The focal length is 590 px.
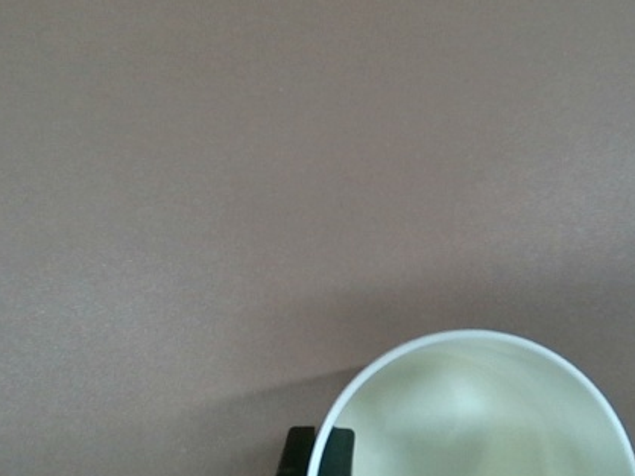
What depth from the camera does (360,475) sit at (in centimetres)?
19.3

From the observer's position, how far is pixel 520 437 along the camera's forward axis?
0.543 feet

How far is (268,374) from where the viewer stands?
0.21 meters

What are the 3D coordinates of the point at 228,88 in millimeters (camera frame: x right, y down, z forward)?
(-34, -57, 230)

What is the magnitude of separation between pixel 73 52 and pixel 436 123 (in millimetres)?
141

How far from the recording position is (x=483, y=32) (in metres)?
0.23

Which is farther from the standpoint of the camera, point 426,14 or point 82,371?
point 426,14

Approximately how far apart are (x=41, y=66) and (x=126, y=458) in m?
0.15

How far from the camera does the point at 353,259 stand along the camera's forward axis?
22.1 centimetres

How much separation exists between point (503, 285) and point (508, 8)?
0.11 m

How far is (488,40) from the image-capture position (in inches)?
9.25

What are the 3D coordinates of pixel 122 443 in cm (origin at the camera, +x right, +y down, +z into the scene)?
(-6.9, 7.3, 21.0)

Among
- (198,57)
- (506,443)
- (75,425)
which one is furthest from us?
(198,57)

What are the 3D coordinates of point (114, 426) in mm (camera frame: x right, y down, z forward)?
(-72, 67, 211)

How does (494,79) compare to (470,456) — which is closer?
(470,456)

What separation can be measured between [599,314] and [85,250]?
19.4 centimetres

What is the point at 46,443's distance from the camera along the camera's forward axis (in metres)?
0.21

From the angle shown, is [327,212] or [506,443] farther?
[327,212]

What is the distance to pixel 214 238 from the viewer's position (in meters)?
0.22

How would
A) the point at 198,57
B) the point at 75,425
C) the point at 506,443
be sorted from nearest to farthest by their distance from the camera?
1. the point at 506,443
2. the point at 75,425
3. the point at 198,57

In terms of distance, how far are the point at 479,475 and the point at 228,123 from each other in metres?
0.15

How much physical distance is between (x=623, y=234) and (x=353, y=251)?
10.7 centimetres

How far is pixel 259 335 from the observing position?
21.6 cm
